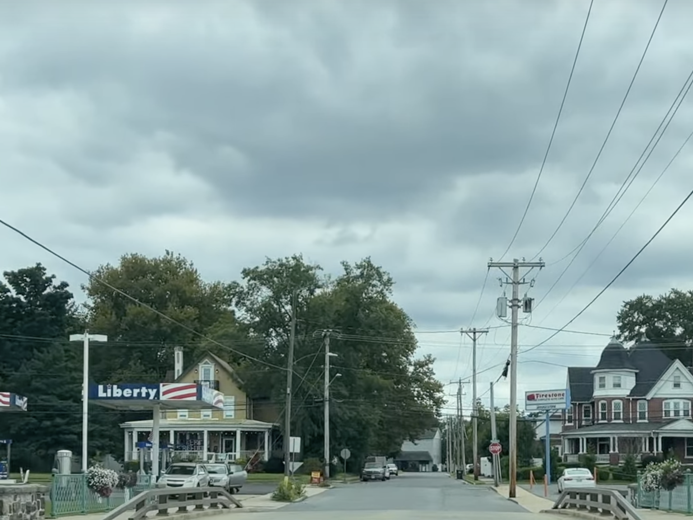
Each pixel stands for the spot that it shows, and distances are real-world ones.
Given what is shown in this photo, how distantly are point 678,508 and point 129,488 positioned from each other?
17.7 metres

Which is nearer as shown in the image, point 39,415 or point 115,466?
point 115,466

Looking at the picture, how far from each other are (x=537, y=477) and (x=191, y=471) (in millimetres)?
41090

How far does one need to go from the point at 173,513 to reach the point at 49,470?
54.2 meters

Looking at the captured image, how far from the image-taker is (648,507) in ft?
115

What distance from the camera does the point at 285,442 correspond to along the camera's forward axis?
61926 millimetres

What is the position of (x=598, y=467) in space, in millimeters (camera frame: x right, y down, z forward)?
(18610, 15348, 75717)

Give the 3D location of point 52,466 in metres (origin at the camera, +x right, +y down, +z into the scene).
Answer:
(-22.44, 15.84, 80.84)

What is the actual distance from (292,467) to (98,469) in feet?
140

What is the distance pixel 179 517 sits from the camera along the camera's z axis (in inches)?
1136

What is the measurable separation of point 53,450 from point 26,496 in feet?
187

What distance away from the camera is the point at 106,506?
32.3 metres

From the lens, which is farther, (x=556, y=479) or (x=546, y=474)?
(x=556, y=479)

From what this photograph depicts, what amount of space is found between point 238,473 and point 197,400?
332 inches

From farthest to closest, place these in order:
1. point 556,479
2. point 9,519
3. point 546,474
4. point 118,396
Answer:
point 556,479 → point 546,474 → point 118,396 → point 9,519

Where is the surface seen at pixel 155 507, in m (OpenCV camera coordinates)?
(-5.09, 6.60, 27.98)

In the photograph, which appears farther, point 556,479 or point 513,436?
point 556,479

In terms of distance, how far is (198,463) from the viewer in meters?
47.4

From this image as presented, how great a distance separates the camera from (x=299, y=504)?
39113mm

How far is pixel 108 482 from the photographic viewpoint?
31.6m

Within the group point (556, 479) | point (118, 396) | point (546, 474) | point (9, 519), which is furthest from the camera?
point (556, 479)

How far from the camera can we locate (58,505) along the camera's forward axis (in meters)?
28.2

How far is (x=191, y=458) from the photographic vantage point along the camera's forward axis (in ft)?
217
